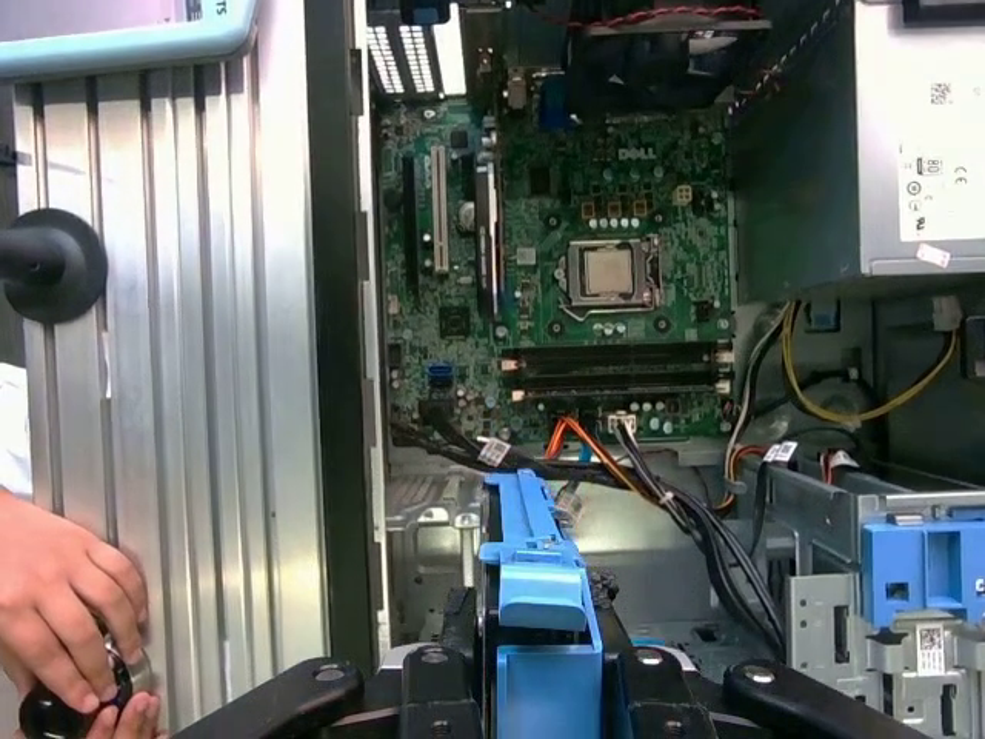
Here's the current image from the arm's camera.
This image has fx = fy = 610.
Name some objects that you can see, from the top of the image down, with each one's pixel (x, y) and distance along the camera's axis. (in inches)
blue drive bracket: [220, 30]; 15.9 in
black computer fan: [633, 56]; 12.2 in
silver processor chip: [608, 270]; 16.7 in
green computer motherboard: [533, 276]; 16.9 in
yellow cable: [907, 396]; 14.6 in
black cable bundle: [453, 445]; 14.9 in
black cable bundle: [716, 539]; 14.2 in
blue drive bracket: [934, 564]; 11.1 in
blue drive bracket: [553, 688]; 4.7 in

